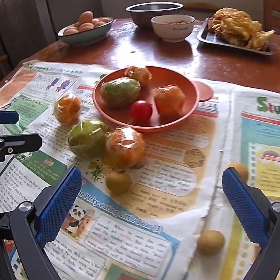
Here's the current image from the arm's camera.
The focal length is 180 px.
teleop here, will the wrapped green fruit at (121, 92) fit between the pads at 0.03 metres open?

No.

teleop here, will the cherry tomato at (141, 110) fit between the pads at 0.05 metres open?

Yes.

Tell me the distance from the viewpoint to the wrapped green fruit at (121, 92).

Around 0.238 metres.

